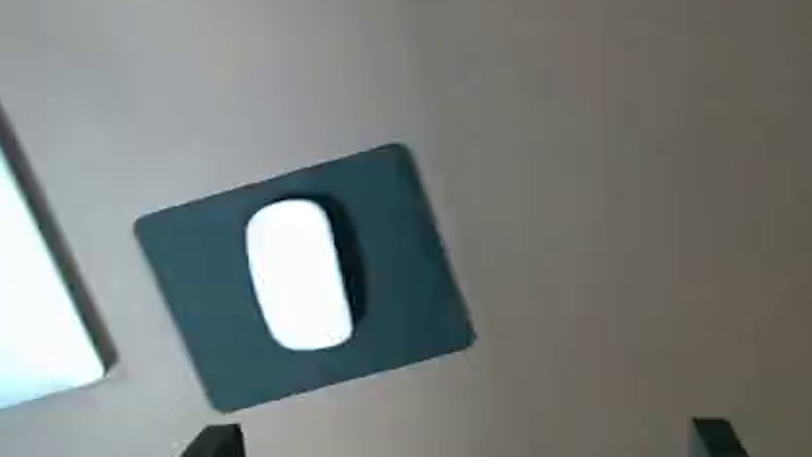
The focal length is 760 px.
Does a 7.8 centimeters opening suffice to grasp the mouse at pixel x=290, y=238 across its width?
Yes
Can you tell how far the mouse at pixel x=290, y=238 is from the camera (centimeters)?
Roughly 51.8 centimeters
